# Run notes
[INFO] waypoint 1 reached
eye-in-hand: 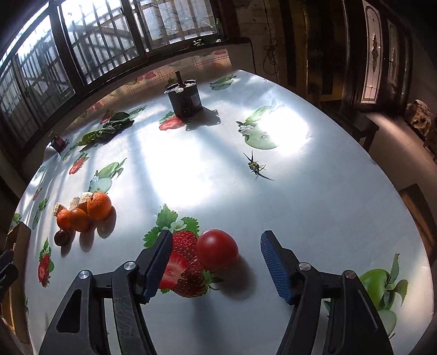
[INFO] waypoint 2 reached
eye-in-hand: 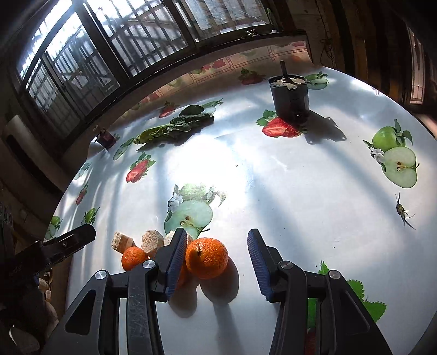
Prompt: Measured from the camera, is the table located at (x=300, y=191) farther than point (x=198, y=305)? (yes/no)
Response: yes

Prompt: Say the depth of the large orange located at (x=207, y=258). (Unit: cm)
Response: 11.7

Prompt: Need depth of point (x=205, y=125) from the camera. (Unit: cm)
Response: 30.0

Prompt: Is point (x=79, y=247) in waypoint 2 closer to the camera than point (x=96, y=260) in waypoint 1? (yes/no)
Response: yes

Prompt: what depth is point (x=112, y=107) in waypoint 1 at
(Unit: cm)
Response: 47.9

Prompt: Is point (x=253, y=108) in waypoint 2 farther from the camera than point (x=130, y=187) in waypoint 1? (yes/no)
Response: yes

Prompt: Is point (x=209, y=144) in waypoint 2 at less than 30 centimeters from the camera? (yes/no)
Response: yes

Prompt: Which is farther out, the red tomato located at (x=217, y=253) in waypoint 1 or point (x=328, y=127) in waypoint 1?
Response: point (x=328, y=127) in waypoint 1

